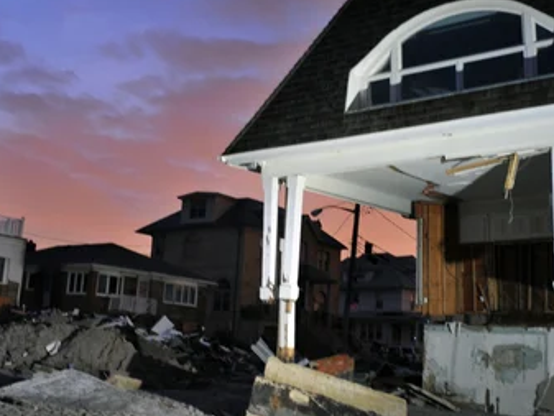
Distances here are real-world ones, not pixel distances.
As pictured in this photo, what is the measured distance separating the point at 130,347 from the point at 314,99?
1388cm

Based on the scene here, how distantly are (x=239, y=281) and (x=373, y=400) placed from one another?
33.9m

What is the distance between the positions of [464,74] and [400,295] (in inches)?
2212

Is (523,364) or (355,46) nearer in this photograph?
(355,46)

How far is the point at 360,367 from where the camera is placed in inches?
1160

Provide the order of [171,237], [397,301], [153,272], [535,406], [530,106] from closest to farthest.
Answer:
[530,106], [535,406], [153,272], [171,237], [397,301]

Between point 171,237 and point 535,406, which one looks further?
point 171,237

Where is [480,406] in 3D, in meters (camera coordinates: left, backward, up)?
(-4.44, -15.55, -4.32)

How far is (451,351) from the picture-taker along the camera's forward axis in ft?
53.7

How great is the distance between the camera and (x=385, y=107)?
11.9 metres

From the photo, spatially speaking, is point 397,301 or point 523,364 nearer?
point 523,364

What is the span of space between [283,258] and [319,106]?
2.89 meters

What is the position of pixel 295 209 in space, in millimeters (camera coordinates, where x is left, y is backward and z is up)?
(-335, -13071, -26)

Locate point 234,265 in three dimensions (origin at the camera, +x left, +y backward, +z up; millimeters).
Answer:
(2765, -45645, -3699)

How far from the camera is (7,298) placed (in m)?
34.8

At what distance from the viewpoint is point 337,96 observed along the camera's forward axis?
1270 cm

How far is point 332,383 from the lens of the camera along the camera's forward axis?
11.8 m

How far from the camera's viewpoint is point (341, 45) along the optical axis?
43.2 ft

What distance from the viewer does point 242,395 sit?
1894 cm

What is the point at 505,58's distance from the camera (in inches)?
468

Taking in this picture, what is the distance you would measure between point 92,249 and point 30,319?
17.0 metres

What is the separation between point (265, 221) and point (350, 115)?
2.72 metres

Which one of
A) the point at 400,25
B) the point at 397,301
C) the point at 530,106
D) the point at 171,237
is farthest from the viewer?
the point at 397,301
